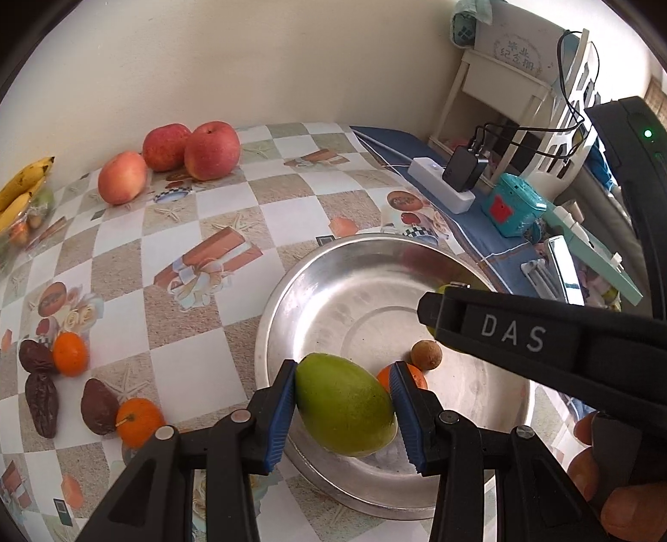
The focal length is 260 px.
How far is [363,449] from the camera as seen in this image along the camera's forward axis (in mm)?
85

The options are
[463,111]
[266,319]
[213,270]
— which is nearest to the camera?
[266,319]

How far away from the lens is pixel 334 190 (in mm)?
299

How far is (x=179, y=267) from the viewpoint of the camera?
203mm

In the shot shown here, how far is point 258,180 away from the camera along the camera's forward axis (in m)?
0.296

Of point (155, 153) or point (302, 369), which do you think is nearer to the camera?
point (302, 369)

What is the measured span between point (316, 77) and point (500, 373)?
0.512 m

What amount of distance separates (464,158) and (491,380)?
0.281m

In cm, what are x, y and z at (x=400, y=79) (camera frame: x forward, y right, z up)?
(43.1, 13.4, 40.7)

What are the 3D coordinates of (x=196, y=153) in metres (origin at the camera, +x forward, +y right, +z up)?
(0.255, -0.158, 0.140)

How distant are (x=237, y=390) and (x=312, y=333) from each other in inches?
2.72

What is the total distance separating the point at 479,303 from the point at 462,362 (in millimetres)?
173

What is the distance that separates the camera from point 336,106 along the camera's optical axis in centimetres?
44.1

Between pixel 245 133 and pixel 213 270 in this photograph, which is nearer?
pixel 213 270

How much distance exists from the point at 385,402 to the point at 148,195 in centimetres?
33.8

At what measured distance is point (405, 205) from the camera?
1.014 feet

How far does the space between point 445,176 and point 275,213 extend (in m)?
0.251

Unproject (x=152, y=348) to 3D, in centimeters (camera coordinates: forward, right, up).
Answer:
(15.9, -13.8, -5.5)

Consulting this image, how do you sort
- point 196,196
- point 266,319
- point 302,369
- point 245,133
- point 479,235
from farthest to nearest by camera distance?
point 245,133
point 479,235
point 196,196
point 266,319
point 302,369

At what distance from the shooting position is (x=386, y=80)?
0.425m

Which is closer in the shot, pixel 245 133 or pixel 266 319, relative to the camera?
pixel 266 319

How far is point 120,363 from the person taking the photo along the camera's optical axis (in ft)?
0.472

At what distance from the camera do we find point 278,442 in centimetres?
6.8
